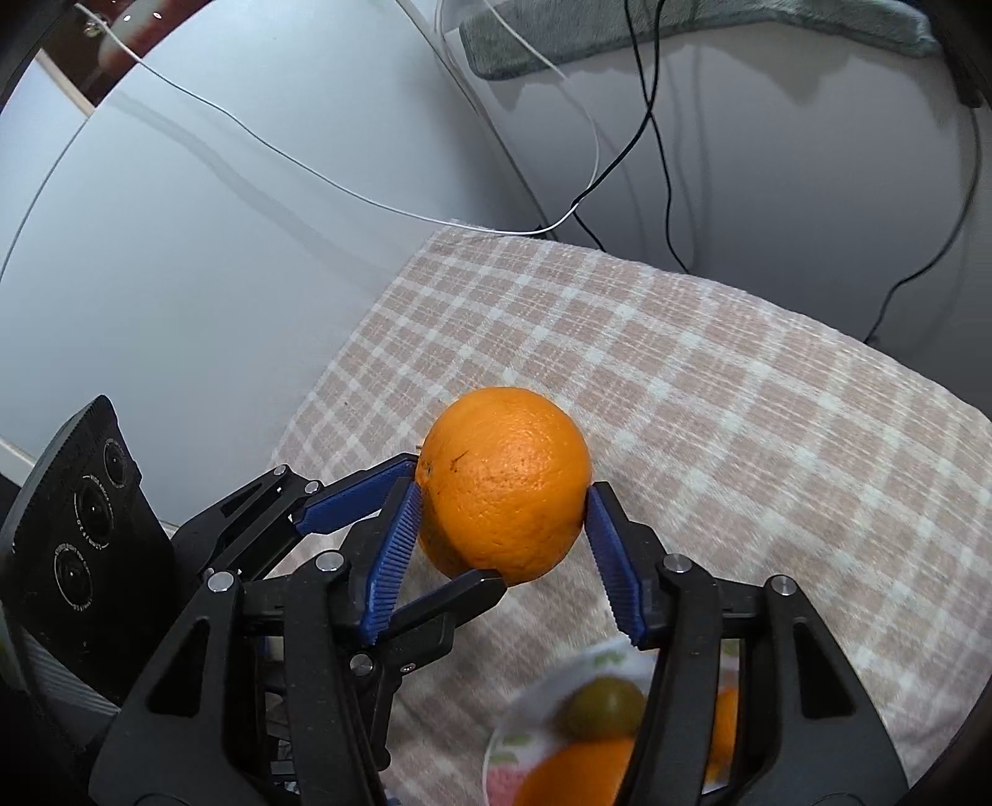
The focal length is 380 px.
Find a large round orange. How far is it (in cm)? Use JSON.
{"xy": [504, 469], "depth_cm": 10.4}
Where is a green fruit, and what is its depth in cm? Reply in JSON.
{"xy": [607, 706], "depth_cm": 10.9}
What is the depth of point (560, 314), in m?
0.270
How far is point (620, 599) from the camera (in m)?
0.075
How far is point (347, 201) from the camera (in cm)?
33.5
